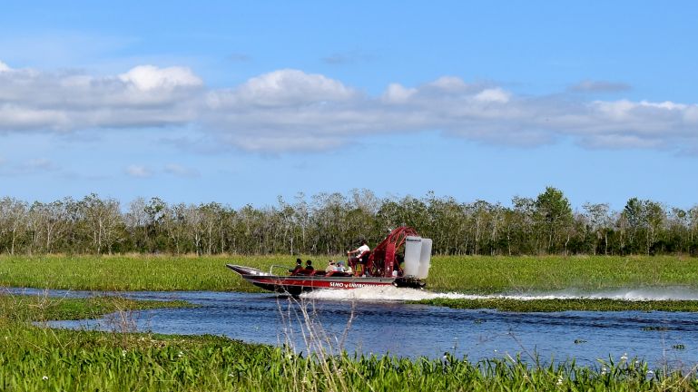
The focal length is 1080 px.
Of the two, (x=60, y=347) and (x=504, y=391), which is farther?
(x=60, y=347)

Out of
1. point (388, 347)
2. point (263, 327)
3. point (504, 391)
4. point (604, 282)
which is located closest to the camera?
point (504, 391)

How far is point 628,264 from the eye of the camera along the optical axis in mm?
75026

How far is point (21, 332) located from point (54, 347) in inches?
117

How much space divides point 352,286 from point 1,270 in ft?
70.8

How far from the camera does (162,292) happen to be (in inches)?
1797

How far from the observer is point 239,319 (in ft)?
107

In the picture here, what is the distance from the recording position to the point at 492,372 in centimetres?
1546

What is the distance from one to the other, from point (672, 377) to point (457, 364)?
3237mm

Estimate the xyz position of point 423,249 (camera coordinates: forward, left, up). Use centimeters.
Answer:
(4506, -297, -218)

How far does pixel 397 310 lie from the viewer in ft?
121

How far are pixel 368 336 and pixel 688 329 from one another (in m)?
9.39

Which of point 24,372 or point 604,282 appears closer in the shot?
point 24,372

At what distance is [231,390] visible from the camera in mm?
11426

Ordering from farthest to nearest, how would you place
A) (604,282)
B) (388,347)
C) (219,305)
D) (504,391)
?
(604,282) > (219,305) > (388,347) > (504,391)

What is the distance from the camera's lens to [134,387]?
12.6 meters

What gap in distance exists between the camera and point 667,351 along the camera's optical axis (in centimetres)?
2617

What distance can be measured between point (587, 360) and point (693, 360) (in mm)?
2301

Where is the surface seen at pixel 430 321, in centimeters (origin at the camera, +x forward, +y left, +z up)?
(3276, -235, -368)

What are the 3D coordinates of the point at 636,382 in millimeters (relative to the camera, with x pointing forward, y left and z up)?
(13567, -3390, -2202)

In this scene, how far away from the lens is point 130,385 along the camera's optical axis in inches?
503

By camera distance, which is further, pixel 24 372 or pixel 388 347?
pixel 388 347

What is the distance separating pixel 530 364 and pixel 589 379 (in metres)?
7.63
